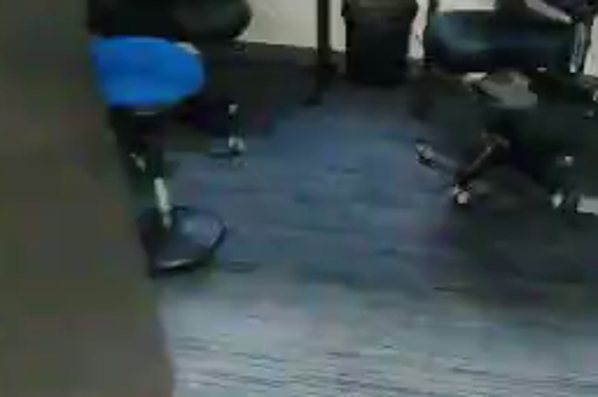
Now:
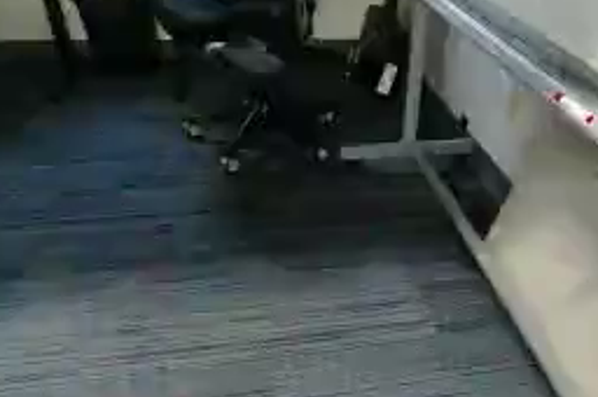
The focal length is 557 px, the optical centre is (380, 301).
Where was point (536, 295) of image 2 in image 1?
out of view
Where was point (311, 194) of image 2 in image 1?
[540, 244]
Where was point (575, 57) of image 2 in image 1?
out of view
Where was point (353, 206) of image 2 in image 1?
[585, 266]
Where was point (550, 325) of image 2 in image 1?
out of view
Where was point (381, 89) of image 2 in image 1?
out of view
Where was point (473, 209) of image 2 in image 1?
out of view
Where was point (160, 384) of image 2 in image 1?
out of view
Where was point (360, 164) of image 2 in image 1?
out of view
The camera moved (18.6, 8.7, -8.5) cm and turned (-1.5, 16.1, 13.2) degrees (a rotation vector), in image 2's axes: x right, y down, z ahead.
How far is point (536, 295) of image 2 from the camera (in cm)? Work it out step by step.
In image 1: out of view, so can't triangulate
Depth by eye ≈ 149.9 cm
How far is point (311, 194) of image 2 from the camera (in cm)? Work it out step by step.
In image 1: (540, 244)
Lens distortion: small
Without the rotation = (540, 244) rotated by (1.5, -16.1, -13.2) degrees = (363, 215)
Disparity in x = 363 - 311 = 52 px
Pixels from centre = 363 - 380 = -17 px
Depth = (focal length · move right - pixels from centre · move ahead) / disparity = (557 · 18.6 - (-17) · (-8.5)) / 52 = (10360.2 - 144.5) / 52 = 10215.7 / 52 = 196.5 cm
